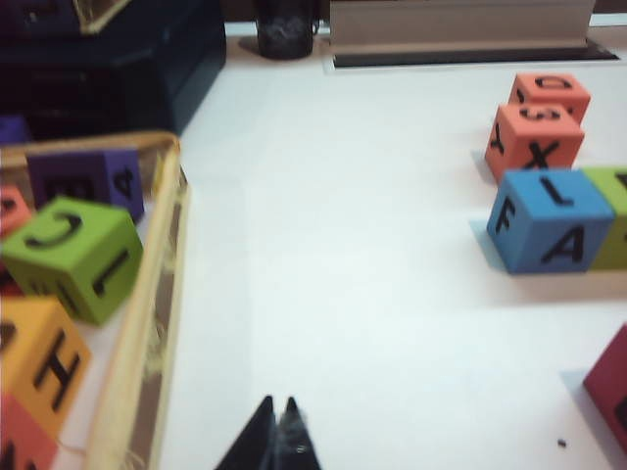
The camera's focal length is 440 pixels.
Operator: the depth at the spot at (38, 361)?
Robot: 20 cm
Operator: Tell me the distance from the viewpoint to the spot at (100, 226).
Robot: 25 cm
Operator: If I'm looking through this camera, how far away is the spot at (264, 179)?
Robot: 38 cm
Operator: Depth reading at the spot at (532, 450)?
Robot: 21 cm
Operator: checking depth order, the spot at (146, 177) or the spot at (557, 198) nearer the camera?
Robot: the spot at (557, 198)
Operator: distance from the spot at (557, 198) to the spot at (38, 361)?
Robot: 29 cm
